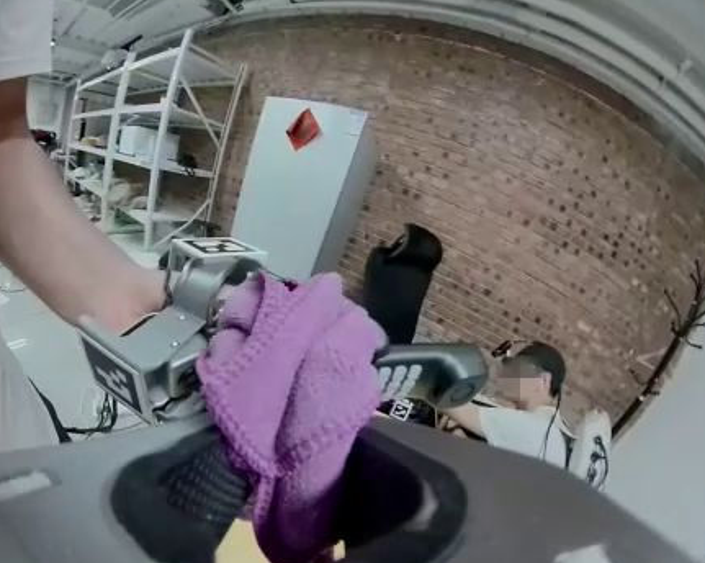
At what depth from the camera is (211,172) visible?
169.7 cm

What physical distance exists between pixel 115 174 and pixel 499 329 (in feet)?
13.66

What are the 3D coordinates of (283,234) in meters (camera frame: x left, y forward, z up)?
(0.312, 1.107, 0.220)

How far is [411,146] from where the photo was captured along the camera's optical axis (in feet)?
4.67

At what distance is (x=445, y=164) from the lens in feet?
4.57

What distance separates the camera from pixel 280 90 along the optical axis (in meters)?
1.54

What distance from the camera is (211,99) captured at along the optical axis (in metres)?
1.67

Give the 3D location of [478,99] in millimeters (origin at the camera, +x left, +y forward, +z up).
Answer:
(-783, 1251, 1043)

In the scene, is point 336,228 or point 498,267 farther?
point 498,267

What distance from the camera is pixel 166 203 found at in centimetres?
189.0

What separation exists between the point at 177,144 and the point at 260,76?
3.081ft

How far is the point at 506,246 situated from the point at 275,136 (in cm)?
136.0

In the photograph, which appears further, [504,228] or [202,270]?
[504,228]

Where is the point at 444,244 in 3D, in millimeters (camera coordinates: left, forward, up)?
(-549, 1492, 217)

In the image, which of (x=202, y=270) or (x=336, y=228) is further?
(x=336, y=228)

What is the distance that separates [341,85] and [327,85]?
95 mm

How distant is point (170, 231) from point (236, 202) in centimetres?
64.8

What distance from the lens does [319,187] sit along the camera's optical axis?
1.03 metres

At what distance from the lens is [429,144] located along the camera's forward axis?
4.571 ft

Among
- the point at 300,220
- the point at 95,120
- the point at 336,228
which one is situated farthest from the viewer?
the point at 95,120

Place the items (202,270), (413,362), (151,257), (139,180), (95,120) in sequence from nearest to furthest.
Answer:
(202,270) < (413,362) < (151,257) < (139,180) < (95,120)

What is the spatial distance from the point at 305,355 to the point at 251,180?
1.22 metres

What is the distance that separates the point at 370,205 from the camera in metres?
1.57
